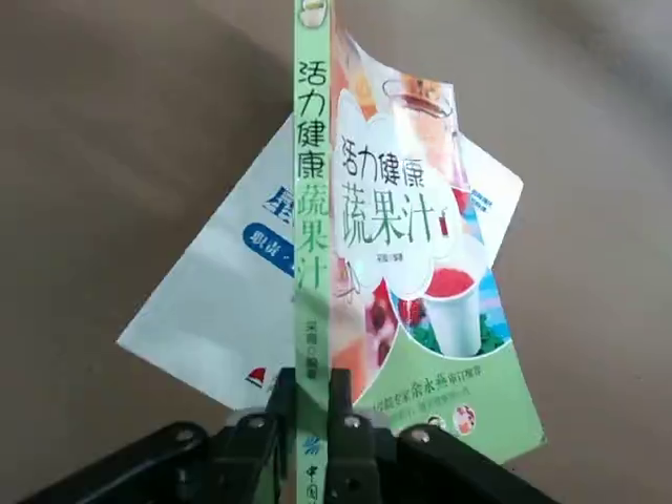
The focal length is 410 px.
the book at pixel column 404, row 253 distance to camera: 22 cm
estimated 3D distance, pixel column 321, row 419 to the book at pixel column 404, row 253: 11 cm
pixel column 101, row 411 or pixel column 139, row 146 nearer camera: pixel column 101, row 411
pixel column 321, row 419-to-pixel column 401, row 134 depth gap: 11 cm
